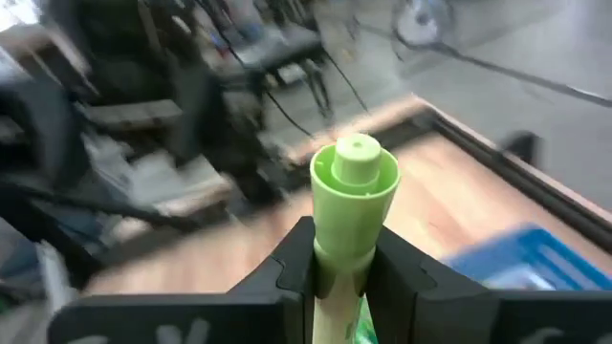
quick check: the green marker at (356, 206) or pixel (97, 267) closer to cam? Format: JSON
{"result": "green marker at (356, 206)"}
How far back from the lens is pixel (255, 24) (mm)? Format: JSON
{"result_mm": 1276}
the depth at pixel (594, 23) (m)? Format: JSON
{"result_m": 2.46}
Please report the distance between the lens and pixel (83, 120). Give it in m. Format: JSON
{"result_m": 0.21}
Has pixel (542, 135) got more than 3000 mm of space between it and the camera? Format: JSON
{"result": false}
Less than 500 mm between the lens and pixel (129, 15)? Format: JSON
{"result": true}
